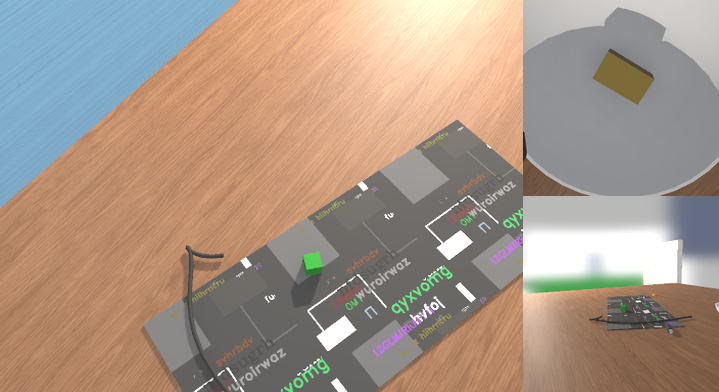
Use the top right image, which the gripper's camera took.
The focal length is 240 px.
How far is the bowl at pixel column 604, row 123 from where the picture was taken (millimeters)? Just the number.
208
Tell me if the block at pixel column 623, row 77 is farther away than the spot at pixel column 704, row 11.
Yes
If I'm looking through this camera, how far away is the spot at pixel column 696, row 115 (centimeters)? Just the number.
18.7
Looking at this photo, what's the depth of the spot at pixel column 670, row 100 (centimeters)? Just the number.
19.9
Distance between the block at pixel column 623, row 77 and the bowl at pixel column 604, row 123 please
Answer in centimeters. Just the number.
5.2
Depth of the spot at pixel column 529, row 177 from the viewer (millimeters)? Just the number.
235
